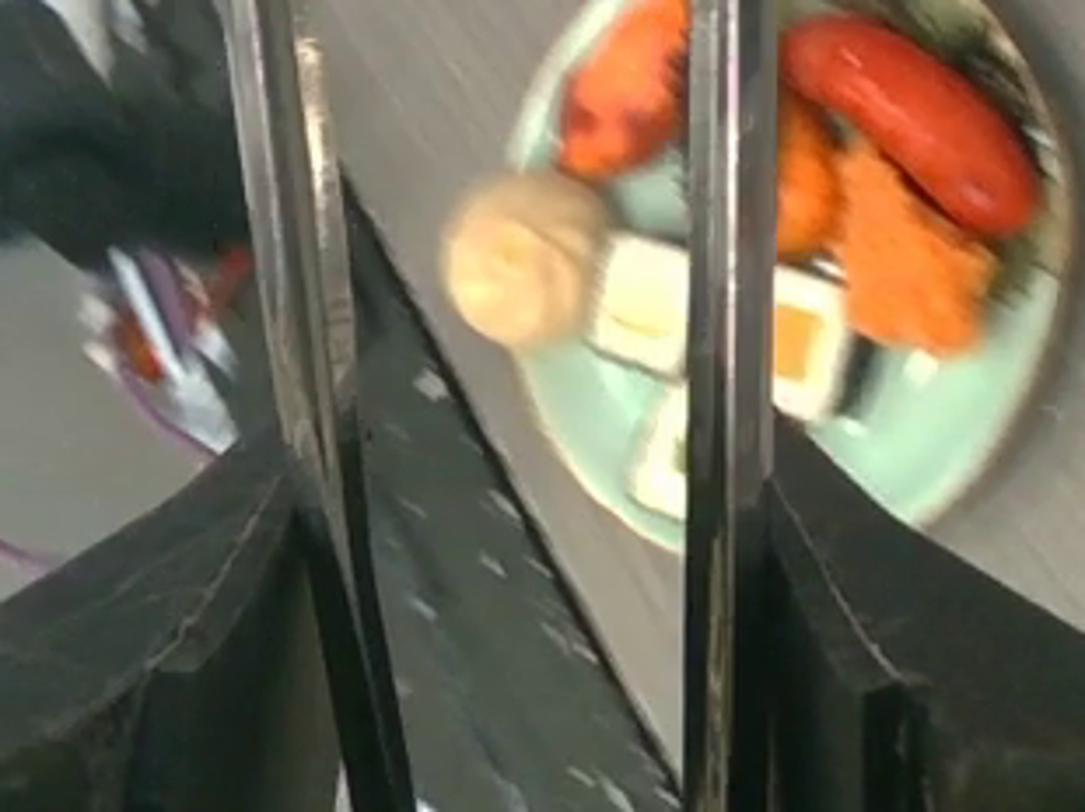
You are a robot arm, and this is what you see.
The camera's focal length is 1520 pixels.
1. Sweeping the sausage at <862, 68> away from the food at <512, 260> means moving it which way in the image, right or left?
right
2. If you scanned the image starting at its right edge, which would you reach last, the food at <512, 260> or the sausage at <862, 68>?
the food
